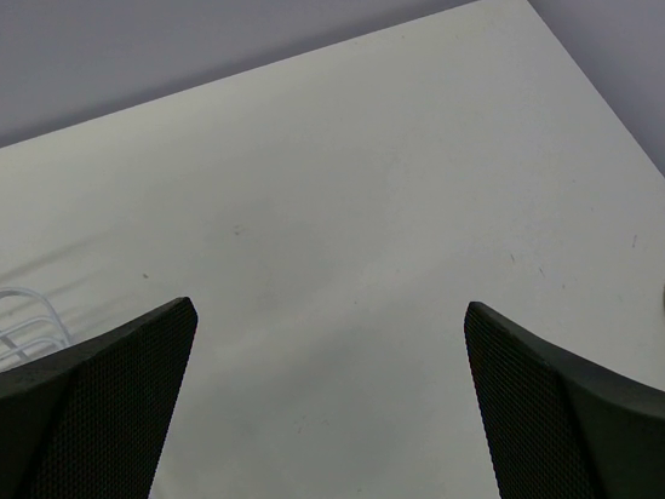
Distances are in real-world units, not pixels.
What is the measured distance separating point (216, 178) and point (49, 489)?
0.356m

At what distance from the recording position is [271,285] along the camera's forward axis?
39.9 centimetres

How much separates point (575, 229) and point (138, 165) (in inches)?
17.77

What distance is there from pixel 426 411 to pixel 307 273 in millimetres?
156

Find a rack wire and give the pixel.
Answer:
[3, 323]

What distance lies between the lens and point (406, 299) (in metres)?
0.429

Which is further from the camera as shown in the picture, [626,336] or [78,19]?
[626,336]

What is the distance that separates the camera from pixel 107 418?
0.098 m

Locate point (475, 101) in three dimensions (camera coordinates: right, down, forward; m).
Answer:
(0.165, -0.171, 0.541)

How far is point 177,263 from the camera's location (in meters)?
0.383

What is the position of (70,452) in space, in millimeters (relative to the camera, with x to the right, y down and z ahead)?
(-47, 37, 86)

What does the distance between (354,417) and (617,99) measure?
0.570 metres

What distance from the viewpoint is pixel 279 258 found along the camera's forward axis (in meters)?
0.408

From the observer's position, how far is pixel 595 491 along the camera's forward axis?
69 millimetres

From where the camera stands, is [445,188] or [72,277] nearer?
[72,277]

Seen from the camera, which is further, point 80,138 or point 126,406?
point 80,138

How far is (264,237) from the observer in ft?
1.349

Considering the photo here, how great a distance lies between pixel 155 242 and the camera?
1.259ft
